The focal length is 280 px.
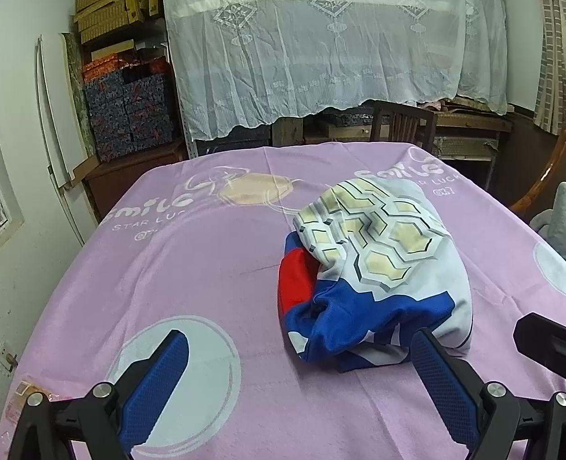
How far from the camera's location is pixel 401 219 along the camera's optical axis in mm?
253

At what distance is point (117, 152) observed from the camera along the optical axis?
1.323 metres

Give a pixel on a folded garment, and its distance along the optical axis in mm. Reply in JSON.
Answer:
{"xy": [378, 276], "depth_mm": 216}

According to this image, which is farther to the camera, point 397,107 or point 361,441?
point 397,107

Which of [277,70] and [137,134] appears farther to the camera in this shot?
[137,134]

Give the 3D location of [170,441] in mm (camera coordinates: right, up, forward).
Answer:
(-100, -175, 171)

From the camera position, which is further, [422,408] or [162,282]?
[162,282]

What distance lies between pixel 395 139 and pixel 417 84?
0.382 m

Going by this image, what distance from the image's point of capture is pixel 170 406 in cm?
20.1

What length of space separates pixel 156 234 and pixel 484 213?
1.996 feet

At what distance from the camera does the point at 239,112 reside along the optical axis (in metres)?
1.166

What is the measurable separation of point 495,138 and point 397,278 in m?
1.691

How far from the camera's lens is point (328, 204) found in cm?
29.7

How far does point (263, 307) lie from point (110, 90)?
1514mm

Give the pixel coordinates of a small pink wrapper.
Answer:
(27, 391)

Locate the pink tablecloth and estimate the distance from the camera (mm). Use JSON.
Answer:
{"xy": [191, 272], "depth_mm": 362}

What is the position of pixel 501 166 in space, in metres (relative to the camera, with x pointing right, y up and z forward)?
(1.354, 0.434, 1.316)

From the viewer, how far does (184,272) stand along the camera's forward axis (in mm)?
364

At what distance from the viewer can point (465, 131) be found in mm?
1242

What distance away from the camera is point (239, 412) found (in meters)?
0.196

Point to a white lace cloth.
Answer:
(335,38)
